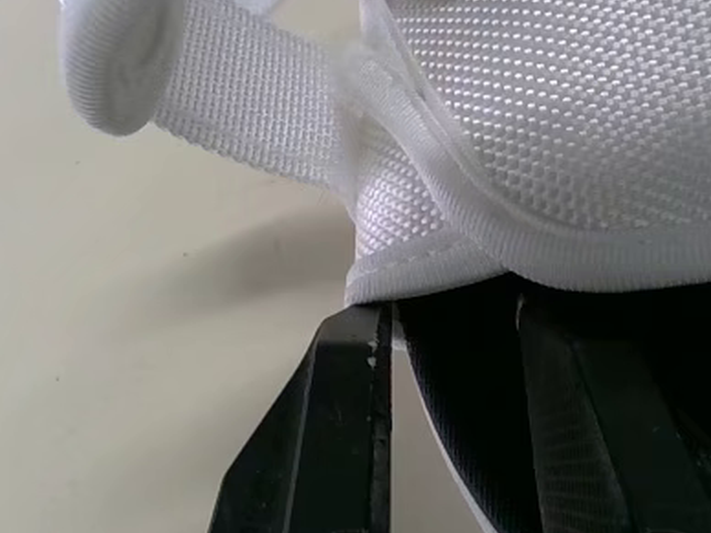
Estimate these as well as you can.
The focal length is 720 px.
1. Compute the norm of the vector from the spot at pixel (354, 431) to the spot at pixel (565, 50). Measure in cm. Roughly is fine. Tell me briefly.
Just about 4cm.
2. what depth is the spot at pixel (565, 50) at
Measure in cm. Roughly is fine. Tell me briefly.
Estimated at 7cm.
3. Not the pixel distance, the real one: how far is the spot at pixel (700, 493) from the spot at pixel (365, 420) (cm)? Roughly is fine. Tell me briefly.
Close to 3cm.
4. What depth does the camera see the spot at pixel (596, 427) at (cm)? Roughly is fine. Answer in a sentence.
The camera is 6cm from the spot at pixel (596, 427).
5. between the spot at pixel (453, 154) and the spot at pixel (240, 114) which is further from camera
Answer in a sentence.
My answer is the spot at pixel (240, 114).
